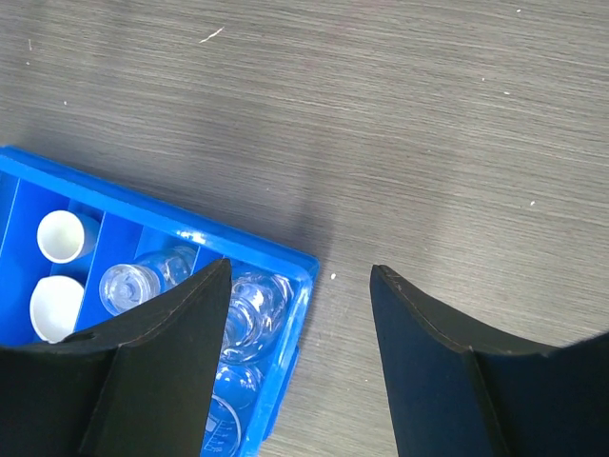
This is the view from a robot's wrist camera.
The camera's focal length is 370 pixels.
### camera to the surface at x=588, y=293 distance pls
Estimated at 11.6 inches.

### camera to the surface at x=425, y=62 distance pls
Estimated at 12.0 inches.

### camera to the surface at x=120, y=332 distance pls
Estimated at 3.0 inches.

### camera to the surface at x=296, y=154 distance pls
Estimated at 12.8 inches.

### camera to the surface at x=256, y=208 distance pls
Estimated at 13.1 inches.

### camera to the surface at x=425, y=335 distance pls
Estimated at 3.2 inches.

